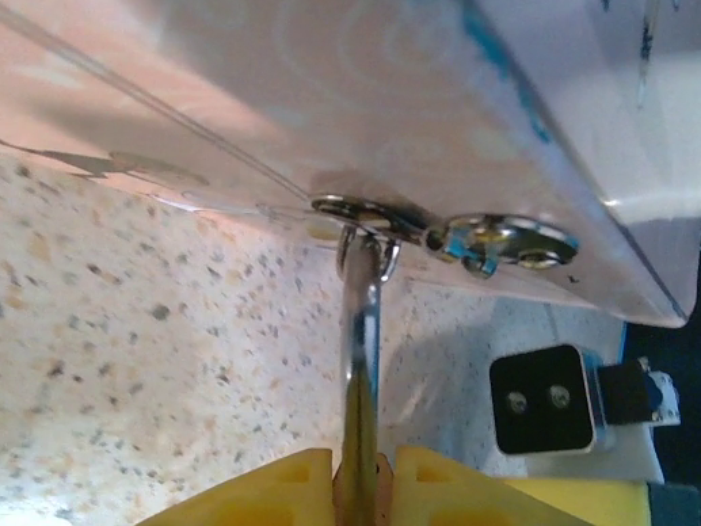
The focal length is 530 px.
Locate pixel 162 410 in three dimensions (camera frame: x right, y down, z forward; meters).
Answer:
(-0.041, 0.032, 0.113)

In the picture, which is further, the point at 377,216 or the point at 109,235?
the point at 109,235

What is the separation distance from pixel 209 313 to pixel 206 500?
5.7cm

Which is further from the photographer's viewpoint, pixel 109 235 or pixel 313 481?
pixel 109 235

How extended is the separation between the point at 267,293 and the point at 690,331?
597 millimetres

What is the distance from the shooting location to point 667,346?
585 mm

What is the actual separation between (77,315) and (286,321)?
2.20 inches

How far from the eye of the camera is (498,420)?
0.214 meters

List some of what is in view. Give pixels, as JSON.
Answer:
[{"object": "pink tin", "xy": [328, 82]}]

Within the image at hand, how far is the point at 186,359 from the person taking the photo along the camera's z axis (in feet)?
0.384

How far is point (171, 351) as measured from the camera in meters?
0.114

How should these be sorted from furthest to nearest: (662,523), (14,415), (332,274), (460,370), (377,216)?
1. (460,370)
2. (332,274)
3. (662,523)
4. (14,415)
5. (377,216)

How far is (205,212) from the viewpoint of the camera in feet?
0.369

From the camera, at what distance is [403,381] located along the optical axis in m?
0.193

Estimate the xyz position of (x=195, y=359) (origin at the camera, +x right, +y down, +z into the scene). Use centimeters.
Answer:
(-3.5, 2.2, 11.9)

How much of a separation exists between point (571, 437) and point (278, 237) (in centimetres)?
13.5

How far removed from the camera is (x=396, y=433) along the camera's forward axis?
7.59 inches

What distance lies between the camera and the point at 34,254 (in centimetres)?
9.1
